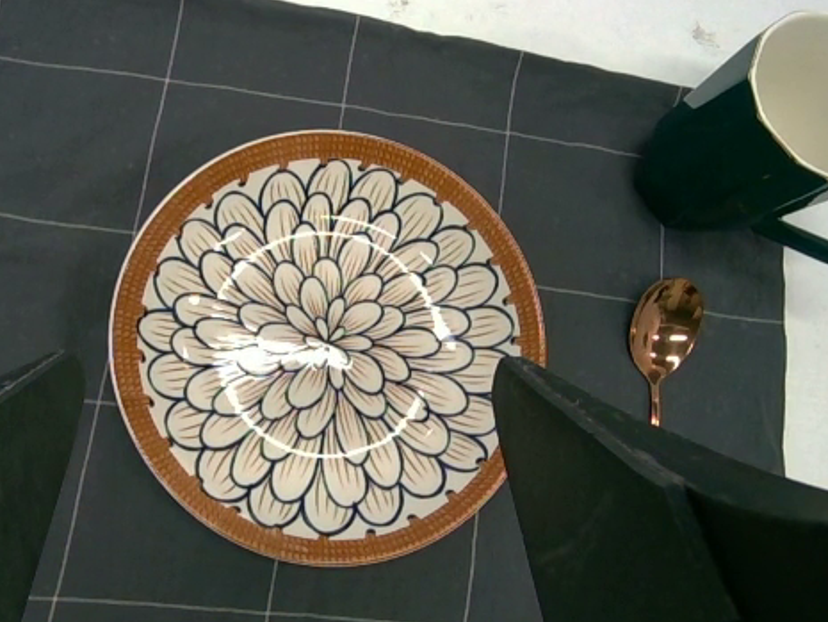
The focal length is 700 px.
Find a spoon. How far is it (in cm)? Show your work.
Position in the image: (670, 309)
Endpoints: (630, 335), (684, 358)
Apparent size = √((684 − 630)² + (358 − 335)²) = 59 px
Physical size ≈ 2.9 cm
Depth = focal length × physical size / apparent size = 700 × 2.9 / 59 = 34.4 cm
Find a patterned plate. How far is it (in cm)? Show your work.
Position in the image: (323, 296)
Endpoints: (251, 547), (394, 142)
Apparent size = √((394 − 251)² + (547 − 142)²) = 430 px
Physical size ≈ 20.3 cm
Depth = focal length × physical size / apparent size = 700 × 20.3 / 430 = 33.0 cm
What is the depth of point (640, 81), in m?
0.412
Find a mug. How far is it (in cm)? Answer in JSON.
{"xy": [809, 104], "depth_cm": 32.2}
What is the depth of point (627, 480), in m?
0.087
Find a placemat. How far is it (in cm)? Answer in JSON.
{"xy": [104, 81], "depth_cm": 37.4}
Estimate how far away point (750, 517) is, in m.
0.063
